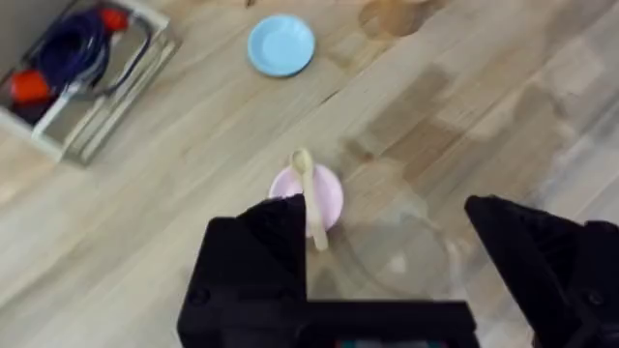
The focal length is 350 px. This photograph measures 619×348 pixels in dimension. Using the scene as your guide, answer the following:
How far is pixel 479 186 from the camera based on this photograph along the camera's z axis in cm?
39.2

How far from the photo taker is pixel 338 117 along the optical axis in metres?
0.41

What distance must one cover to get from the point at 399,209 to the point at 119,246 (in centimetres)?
30.4

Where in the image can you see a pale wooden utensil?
[309,193]

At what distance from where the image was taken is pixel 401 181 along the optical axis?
0.39 m

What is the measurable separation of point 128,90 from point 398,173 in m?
0.32

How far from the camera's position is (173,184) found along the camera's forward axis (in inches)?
15.40

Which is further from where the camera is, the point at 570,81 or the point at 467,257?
the point at 570,81

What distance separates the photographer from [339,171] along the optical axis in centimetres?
39.5

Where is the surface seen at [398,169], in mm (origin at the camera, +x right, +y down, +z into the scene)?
(104, -9, 396)

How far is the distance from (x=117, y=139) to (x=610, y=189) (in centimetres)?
55.8

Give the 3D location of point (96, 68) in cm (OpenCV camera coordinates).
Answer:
(-22.2, -11.5, 37.1)

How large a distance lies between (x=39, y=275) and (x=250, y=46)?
33.7 cm

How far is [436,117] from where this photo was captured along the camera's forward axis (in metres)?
0.41

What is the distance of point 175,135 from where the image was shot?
15.92 inches

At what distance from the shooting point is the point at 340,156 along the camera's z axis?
0.40 m

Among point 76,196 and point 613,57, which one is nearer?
point 76,196

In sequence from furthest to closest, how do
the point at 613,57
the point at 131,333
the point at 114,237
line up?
the point at 613,57, the point at 114,237, the point at 131,333

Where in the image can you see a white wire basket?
(75, 145)

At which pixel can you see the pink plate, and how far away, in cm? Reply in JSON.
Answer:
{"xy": [329, 197], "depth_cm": 38.0}
